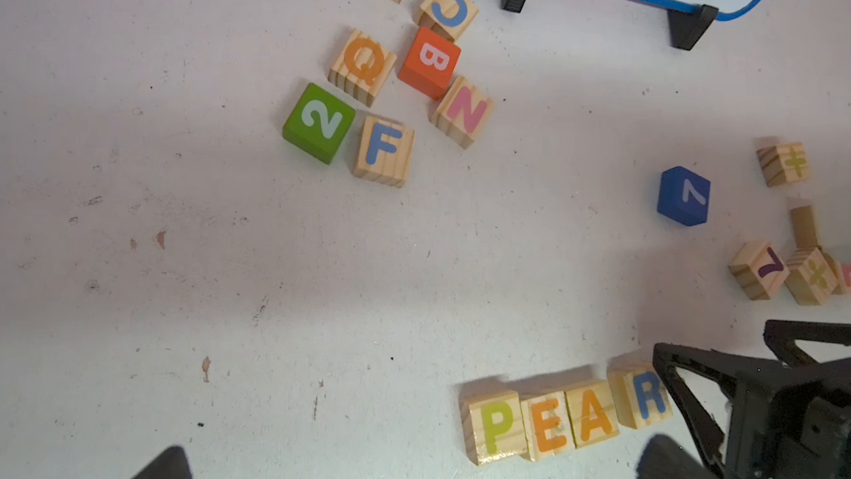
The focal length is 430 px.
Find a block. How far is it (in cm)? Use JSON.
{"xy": [432, 59], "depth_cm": 26.1}
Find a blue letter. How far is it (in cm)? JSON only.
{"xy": [380, 128], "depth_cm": 24.3}
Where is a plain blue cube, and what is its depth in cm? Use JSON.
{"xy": [685, 187], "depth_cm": 29.9}
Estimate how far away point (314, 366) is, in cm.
22.4
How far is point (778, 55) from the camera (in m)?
0.378
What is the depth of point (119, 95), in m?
0.222
